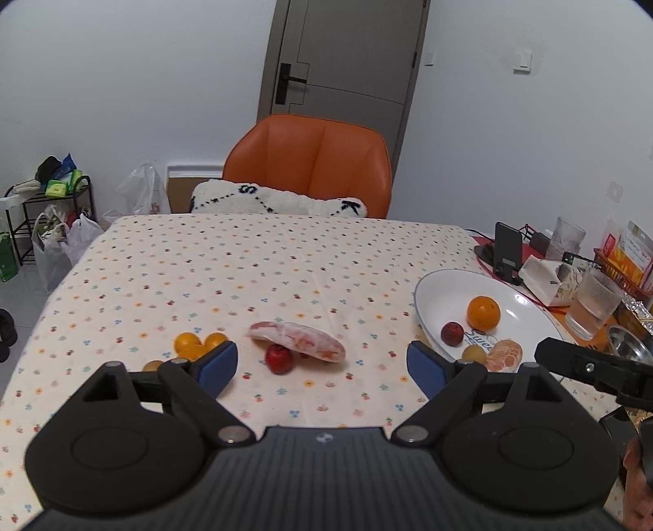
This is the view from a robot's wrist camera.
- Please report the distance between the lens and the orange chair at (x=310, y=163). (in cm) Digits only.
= 84.3
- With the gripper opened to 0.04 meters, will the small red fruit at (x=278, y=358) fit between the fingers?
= yes
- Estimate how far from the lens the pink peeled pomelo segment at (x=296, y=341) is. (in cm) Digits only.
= 23.5
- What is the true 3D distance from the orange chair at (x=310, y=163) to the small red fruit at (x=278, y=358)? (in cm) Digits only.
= 71.4
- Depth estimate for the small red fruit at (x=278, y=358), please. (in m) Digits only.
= 0.242
